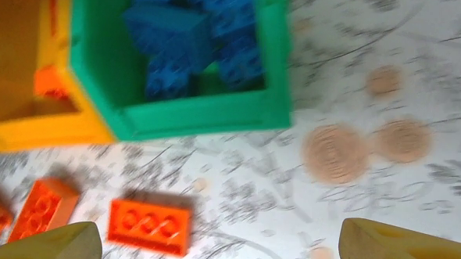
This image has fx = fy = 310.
1. Where does the loose red-orange brick sit laterally compared with the fingertips (cm)?
left 4.9
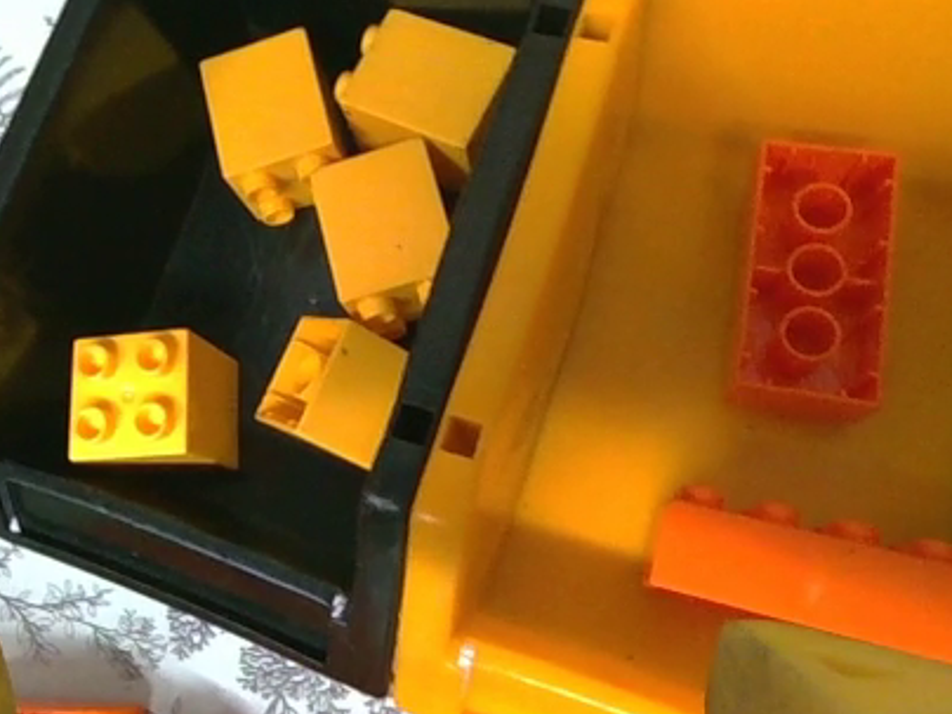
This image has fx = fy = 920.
2. Where does the black bin at pixel (x=36, y=298) sit laterally compared with the fingertips (cm)?
left 7.8
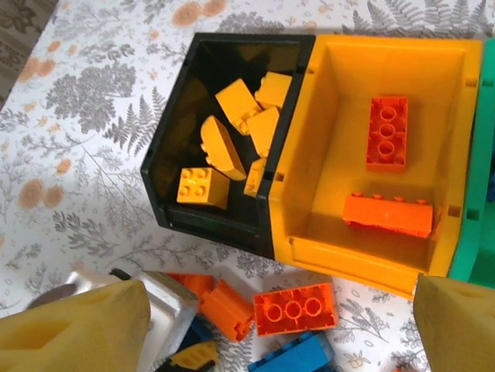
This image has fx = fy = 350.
3. Where does the joined containers at pixel (x=333, y=164) sit laterally compared with the fingertips (cm)?
right 5.1
